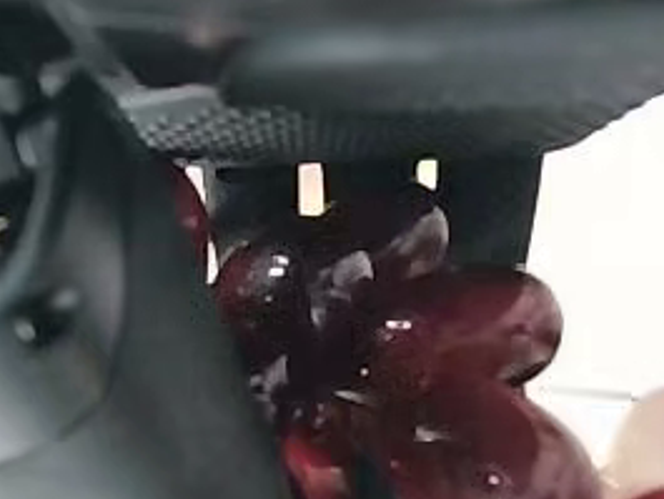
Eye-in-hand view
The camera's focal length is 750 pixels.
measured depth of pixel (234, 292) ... 11.9 cm
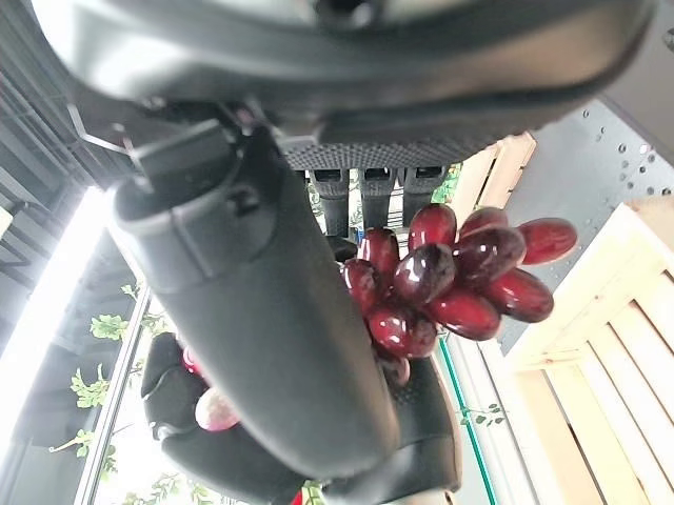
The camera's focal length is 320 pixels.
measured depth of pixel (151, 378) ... 16.2 cm
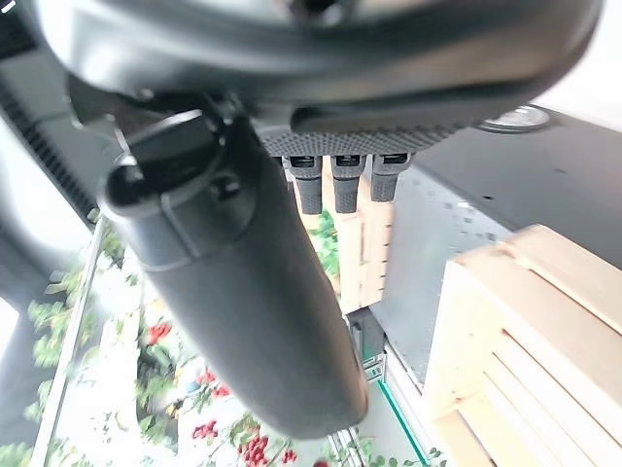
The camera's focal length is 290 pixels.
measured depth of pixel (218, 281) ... 5.8 cm
